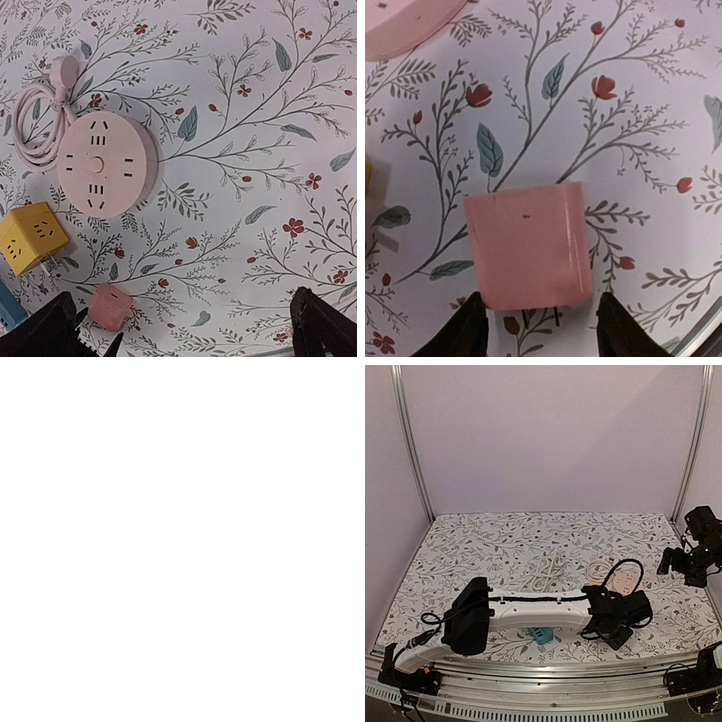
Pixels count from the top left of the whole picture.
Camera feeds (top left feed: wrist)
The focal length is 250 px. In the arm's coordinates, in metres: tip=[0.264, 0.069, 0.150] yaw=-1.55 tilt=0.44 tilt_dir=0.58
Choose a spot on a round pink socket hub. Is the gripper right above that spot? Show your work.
Round pink socket hub: at (107, 163)
Where the gripper would land: (219, 223)
Gap right in the image ≈ -0.097 m
Gap up in the image ≈ 0.058 m
Image right, in the arm's axes = (cos(yaw), sin(yaw)) = (cos(-1.55), sin(-1.55)) = (0.021, -1.000)
Image up, in the arm's axes = (-sin(yaw), cos(yaw)) = (1.000, 0.021)
Move = gap right * image right + gap up * image up = -0.097 * (0.021, -1.000) + 0.058 * (1.000, 0.021) = (0.056, 0.098) m
Target = tip + move = (0.264, 0.069) + (0.056, 0.098) = (0.320, 0.167) m
Length of the move = sqrt(0.056^2 + 0.098^2) = 0.113 m
Lined up (within 0.02 m)? 0.113 >= 0.02, so no
